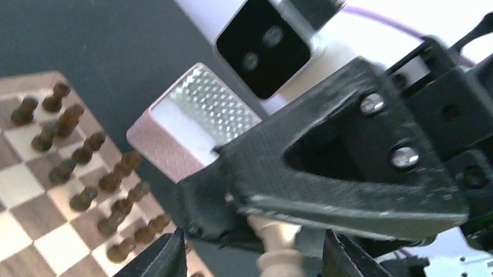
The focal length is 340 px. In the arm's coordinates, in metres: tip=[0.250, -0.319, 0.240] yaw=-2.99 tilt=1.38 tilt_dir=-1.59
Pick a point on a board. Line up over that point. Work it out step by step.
Board: at (44, 260)
Spot straight below the gripper: (255, 252)
Gap right in the picture ≈ -0.024 m
Gap up in the picture ≈ 0.072 m, ignoring height (the point only appears below the landing spot because of the viewpoint)
Picture right, in the arm's axes = (cos(yaw), sin(yaw)) = (cos(-2.99), sin(-2.99)) = (-0.989, -0.151)
Picture up, in the arm's axes = (-sin(yaw), cos(yaw)) = (0.151, -0.989)
Move = gap right · picture right + gap up · picture up = -0.024 · (-0.989, -0.151) + 0.072 · (0.151, -0.989) = (0.035, -0.068) m
Goal = tip + move = (0.250, -0.319) + (0.035, -0.068) = (0.285, -0.387) m
Distance to move = √(0.035² + (-0.068)²) = 0.076 m
Lined up before moving (within 0.02 m)? 0.076 ≥ 0.02, so no
